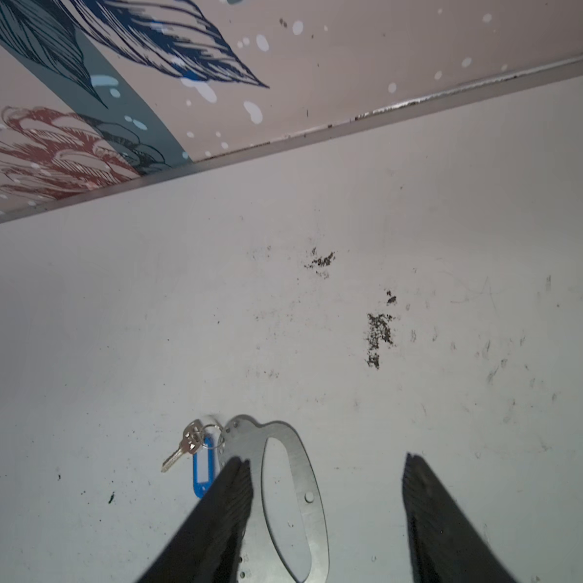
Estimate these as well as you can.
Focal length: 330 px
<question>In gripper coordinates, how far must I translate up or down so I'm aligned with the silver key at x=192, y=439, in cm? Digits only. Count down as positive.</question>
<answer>18.0</answer>
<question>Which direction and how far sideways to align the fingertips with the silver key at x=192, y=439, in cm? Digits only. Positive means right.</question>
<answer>-13.1</answer>
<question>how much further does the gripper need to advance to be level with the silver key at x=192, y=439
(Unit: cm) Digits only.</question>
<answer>16.1</answer>
